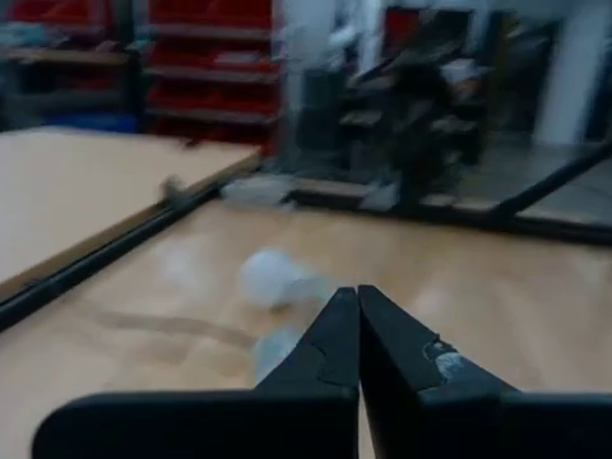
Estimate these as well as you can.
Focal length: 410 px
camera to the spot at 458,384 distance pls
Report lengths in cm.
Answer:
5.8
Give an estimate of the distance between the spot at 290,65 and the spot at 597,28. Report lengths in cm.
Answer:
298.7
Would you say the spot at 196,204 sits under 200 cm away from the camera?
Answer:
Yes
